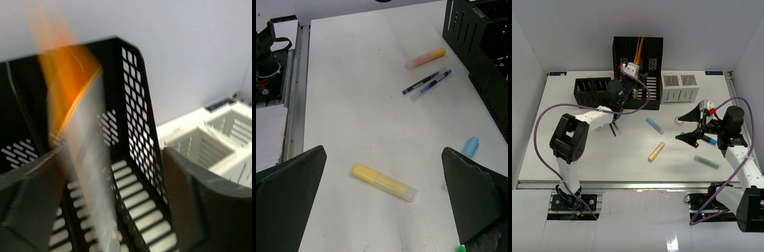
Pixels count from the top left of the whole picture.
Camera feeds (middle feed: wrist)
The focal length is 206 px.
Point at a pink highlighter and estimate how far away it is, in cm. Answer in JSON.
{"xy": [424, 58], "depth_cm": 54.6}
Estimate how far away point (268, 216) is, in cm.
8.3
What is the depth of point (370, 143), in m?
0.414
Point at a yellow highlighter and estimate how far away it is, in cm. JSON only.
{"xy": [384, 181], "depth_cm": 35.1}
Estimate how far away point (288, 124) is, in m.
0.460
